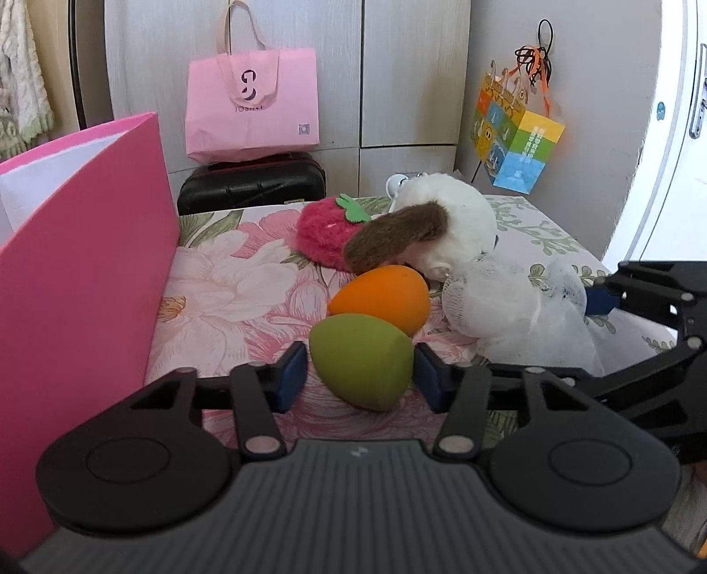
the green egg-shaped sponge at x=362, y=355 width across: 4.6cm
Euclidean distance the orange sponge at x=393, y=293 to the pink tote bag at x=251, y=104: 67.2cm
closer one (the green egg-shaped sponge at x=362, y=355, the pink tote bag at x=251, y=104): the green egg-shaped sponge
